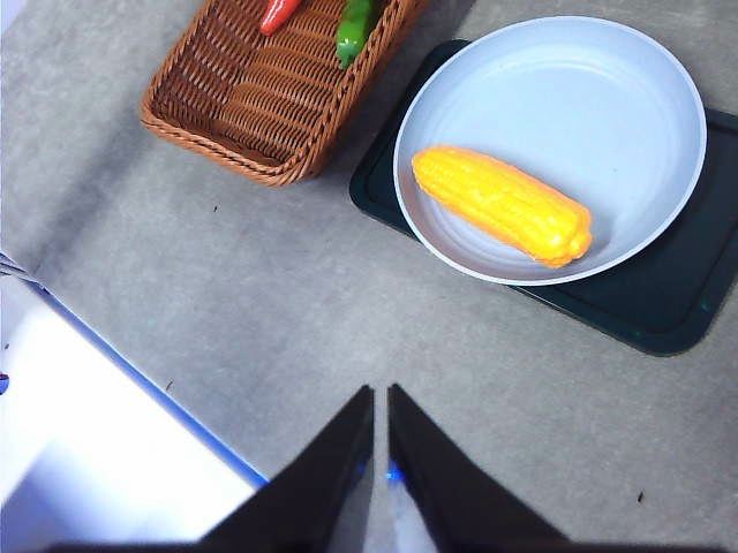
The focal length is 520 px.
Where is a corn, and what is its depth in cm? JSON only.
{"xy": [502, 204], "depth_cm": 32.0}
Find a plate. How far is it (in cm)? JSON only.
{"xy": [600, 104], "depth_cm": 36.4}
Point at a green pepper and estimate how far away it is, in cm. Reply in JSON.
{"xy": [355, 25], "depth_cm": 41.8}
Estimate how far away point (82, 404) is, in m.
0.449
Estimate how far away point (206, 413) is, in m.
0.406
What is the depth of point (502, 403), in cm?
33.2
